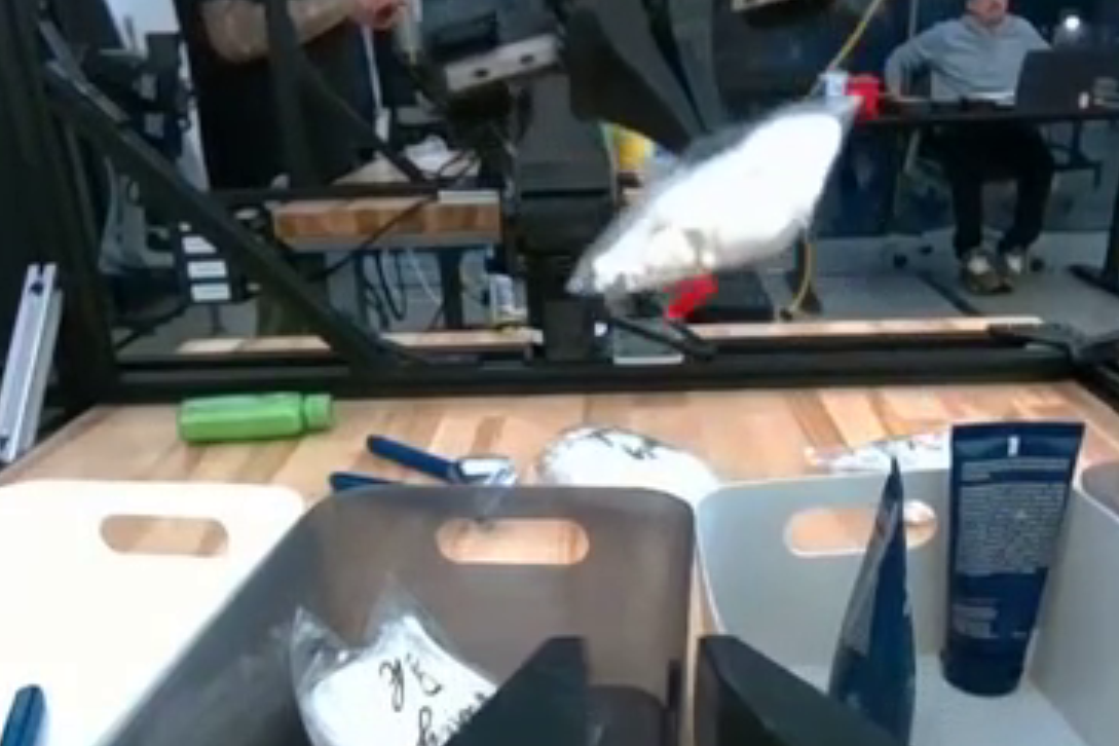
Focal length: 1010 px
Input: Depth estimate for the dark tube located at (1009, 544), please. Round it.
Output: approximately 36 centimetres
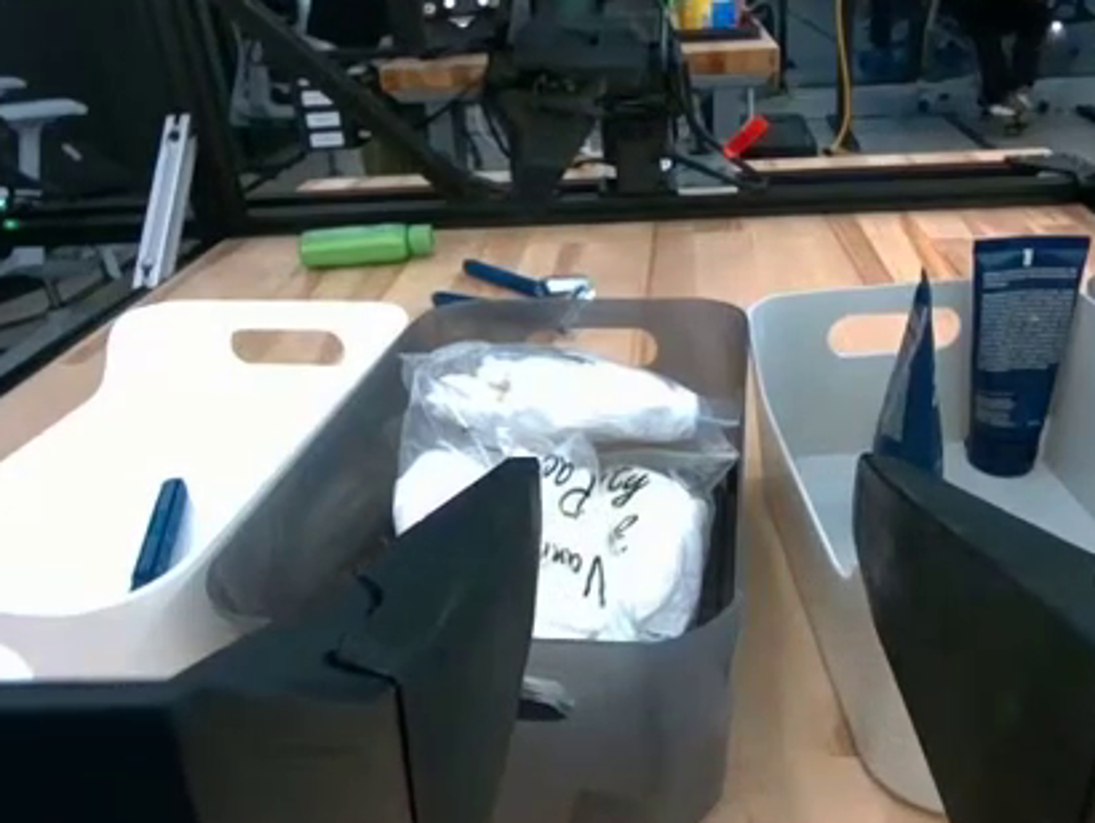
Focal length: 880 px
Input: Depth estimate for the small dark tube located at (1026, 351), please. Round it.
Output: approximately 35 centimetres
